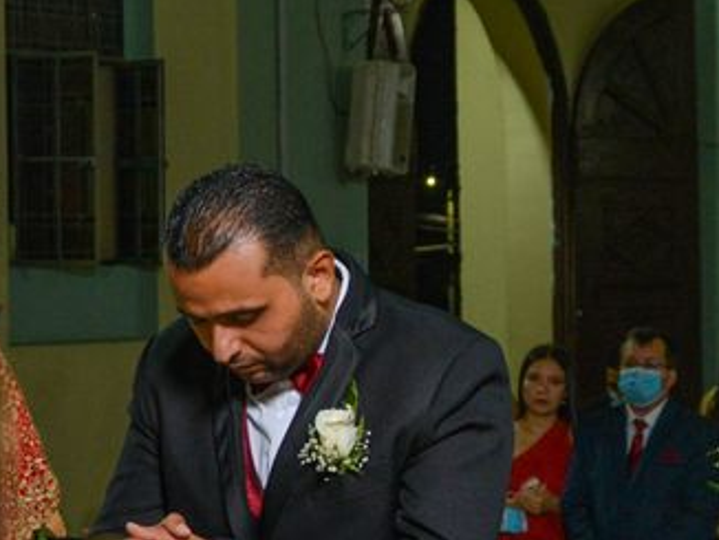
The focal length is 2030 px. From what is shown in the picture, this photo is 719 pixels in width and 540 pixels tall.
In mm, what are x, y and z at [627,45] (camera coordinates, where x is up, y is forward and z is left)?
(1604, 14383, -1908)

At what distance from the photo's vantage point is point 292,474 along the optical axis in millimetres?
3310

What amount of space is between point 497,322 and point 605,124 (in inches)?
64.5

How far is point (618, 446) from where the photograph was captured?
802 centimetres

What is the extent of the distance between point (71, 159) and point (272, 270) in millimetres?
7260

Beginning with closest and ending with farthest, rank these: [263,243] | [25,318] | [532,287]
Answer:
[263,243] < [25,318] < [532,287]

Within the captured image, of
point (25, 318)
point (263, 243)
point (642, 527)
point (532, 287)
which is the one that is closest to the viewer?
point (263, 243)

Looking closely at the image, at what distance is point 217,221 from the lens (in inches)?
120

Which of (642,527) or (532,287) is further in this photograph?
(532,287)

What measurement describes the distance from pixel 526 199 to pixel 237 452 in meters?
11.6

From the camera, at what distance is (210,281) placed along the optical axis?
3.07 metres

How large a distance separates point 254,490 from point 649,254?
11.7 metres

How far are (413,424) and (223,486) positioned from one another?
33 centimetres

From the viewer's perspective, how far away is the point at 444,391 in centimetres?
336

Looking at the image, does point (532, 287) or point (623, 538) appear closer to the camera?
point (623, 538)

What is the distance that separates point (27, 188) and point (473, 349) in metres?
6.99

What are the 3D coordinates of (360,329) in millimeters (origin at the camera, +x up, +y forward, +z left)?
(-99, 3389, -2)

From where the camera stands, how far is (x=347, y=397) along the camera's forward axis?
10.9 ft

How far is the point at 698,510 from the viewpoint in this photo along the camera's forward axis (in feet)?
25.7

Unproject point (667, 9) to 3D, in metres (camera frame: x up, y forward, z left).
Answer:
(1.88, 14.52, -2.21)

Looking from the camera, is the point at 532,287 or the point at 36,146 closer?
the point at 36,146

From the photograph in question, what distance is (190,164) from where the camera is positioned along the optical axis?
35.9 ft

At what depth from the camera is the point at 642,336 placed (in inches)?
335
